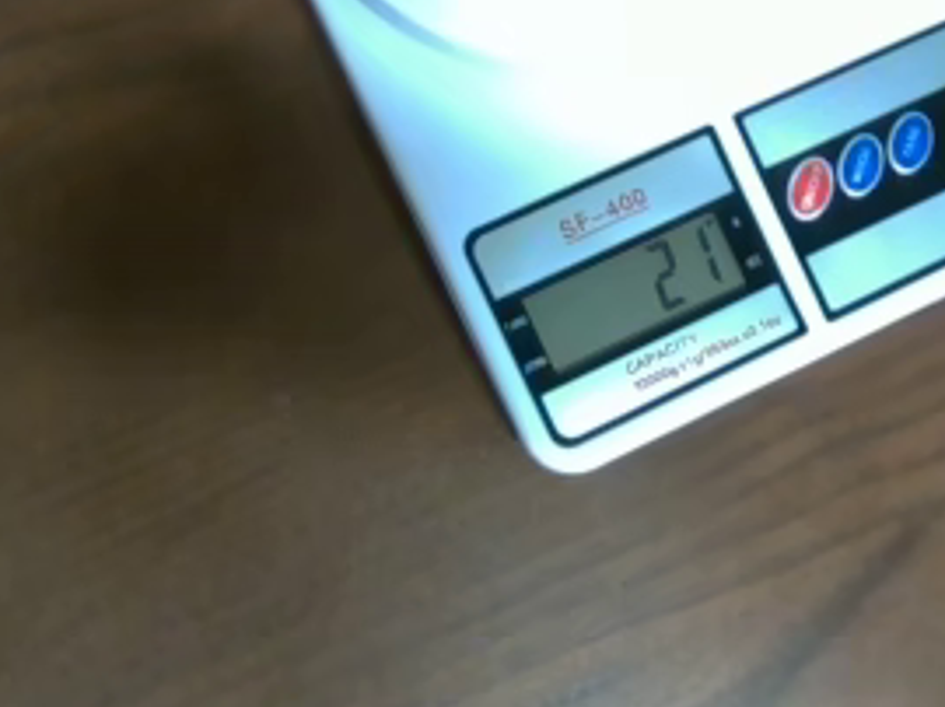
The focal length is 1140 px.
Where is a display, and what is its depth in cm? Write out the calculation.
Location: (649, 285)
Opposite edges: (539, 335), (725, 252)
Size in the image = √((725 - 539)² + (335 - 252)²) = 204 px
Physical size ≈ 4.9 cm
Depth = focal length · physical size / size in the image = 1140 · 4.9 / 204 = 27.4 cm
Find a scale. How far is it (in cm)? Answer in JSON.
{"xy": [705, 127], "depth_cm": 27.5}
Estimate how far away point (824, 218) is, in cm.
27.8
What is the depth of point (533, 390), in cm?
26.5
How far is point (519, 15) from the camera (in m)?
0.264
